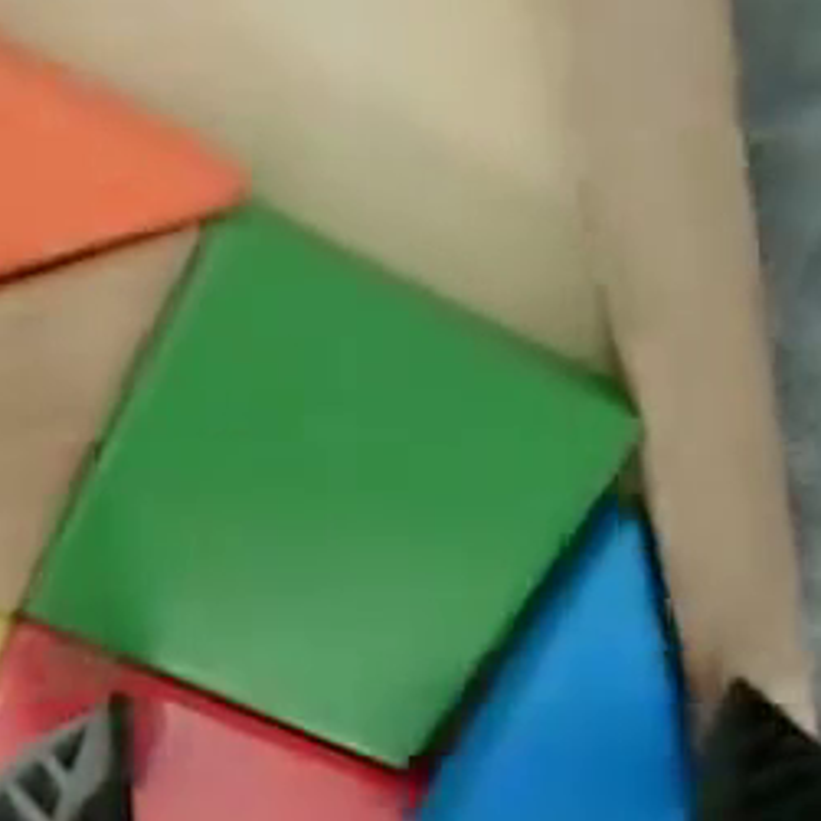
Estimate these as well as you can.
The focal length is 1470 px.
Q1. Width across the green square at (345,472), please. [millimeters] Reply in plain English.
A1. The real width of the green square at (345,472) is roughly 35 millimeters.

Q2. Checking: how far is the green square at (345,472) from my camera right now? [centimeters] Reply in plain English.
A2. The depth of the green square at (345,472) is 11.2 centimeters.

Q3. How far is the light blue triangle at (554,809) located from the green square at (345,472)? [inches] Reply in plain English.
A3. The light blue triangle at (554,809) and the green square at (345,472) sit about 1.3 inches from each other.

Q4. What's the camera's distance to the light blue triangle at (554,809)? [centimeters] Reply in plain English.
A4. The z-distance from the camera to the light blue triangle at (554,809) is 12.2 centimeters.

